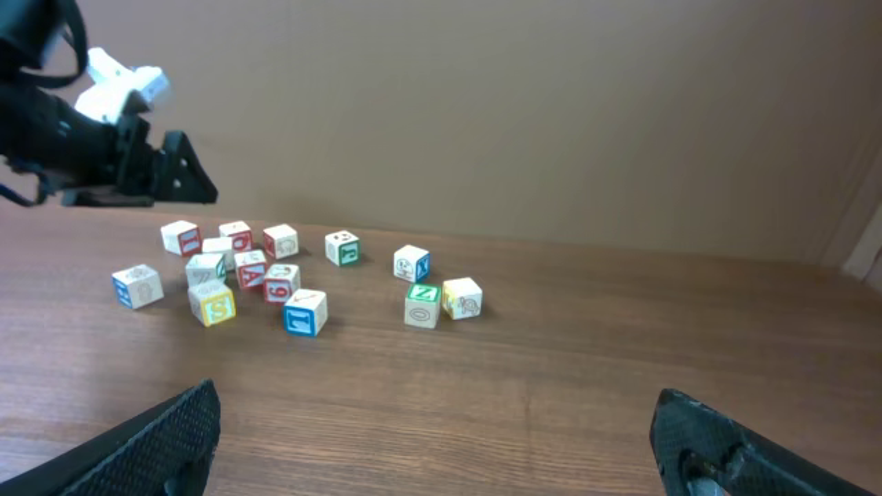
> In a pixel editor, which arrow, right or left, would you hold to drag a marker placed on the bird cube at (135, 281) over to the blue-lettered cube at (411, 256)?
Right
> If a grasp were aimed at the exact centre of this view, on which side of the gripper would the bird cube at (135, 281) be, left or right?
Left
